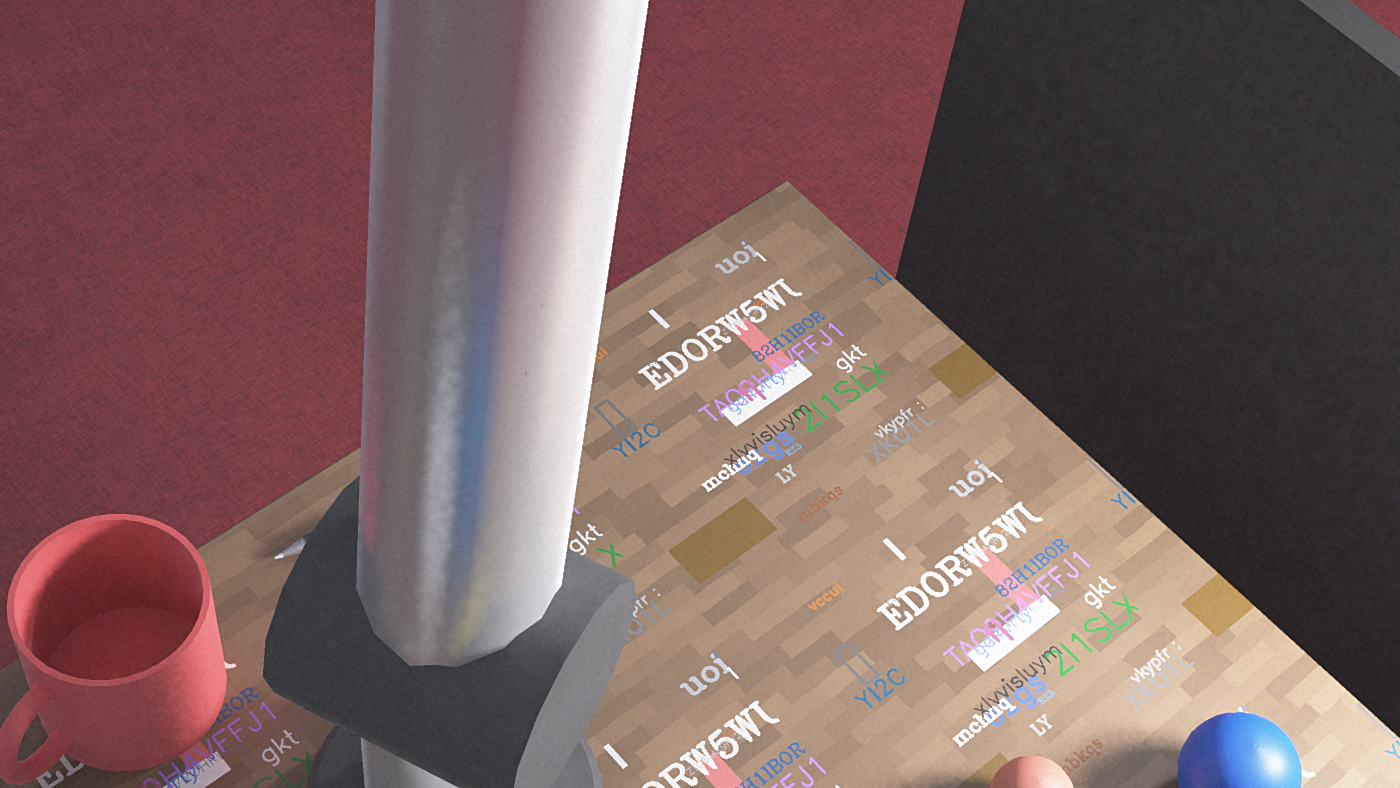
Operator: Depth of the mug @ (109, 629) from the viewer?
Robot: 1.07m
Operator: What's the z-distance of the surface at (352, 437) from the camera?
Robot: 1.93m
Operator: Would you say the surface at (221, 239) or the surface at (32, 567) is farther from the camera?
Robot: The surface at (221, 239)
Operator: what depth is the surface at (21, 289) at
Robot: 1.99m
Operator: Compute the depth of the surface at (600, 785) in camera coordinates.
Robot: 1.01m
